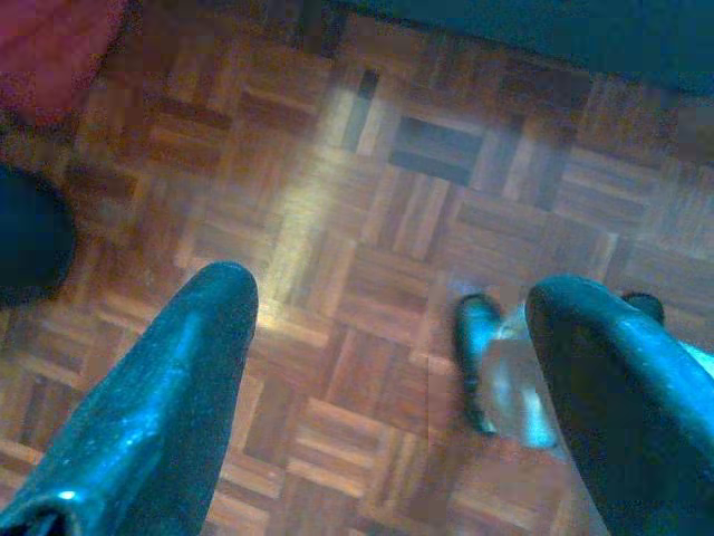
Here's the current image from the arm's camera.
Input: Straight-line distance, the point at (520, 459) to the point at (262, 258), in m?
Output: roughly 0.476 metres
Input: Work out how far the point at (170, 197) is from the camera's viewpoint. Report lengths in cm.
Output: Roughly 68.3 centimetres from the viewpoint.
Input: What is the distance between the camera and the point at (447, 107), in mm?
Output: That's 640 millimetres.
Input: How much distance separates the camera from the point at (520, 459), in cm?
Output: 63.9 centimetres or so.
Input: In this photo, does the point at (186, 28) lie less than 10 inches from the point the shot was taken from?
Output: No
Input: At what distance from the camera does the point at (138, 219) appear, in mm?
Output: Roughly 691 millimetres from the viewpoint.
